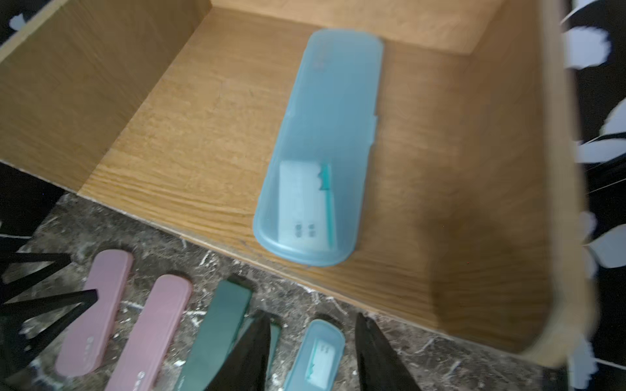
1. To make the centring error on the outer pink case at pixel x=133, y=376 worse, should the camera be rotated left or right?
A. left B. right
B
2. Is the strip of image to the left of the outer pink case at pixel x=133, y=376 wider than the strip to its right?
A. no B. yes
A
